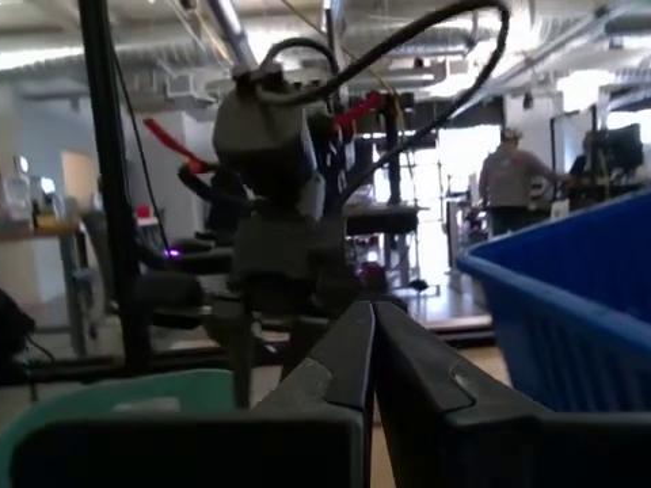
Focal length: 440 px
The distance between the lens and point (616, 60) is 5.3 meters.
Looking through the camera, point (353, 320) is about 0.1 meters away.
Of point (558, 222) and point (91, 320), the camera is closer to point (558, 222).
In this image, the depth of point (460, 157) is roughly 5.4 meters.
